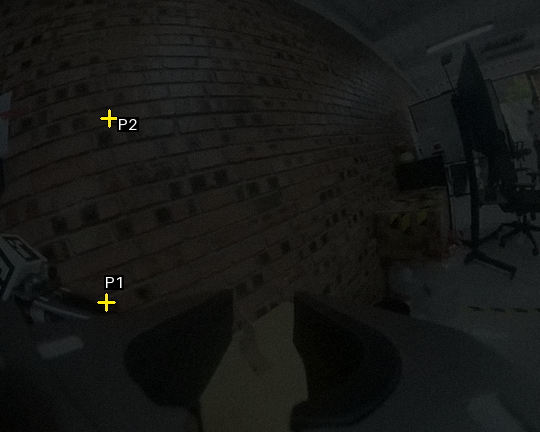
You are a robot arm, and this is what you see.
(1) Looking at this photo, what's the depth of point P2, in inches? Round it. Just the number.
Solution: 14
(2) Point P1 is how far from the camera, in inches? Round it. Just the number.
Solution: 14
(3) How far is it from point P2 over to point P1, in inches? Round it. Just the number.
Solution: 19
